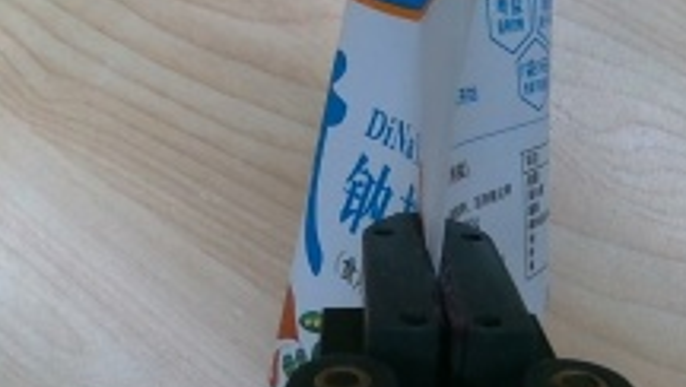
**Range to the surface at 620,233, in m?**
Roughly 0.212 m

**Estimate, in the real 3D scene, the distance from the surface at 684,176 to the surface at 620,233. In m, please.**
Roughly 0.027 m

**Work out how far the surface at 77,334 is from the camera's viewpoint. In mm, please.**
Roughly 216 mm

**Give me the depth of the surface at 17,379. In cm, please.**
Roughly 21.5 cm

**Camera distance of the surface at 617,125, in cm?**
Roughly 21.5 cm

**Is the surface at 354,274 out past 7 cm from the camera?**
Yes

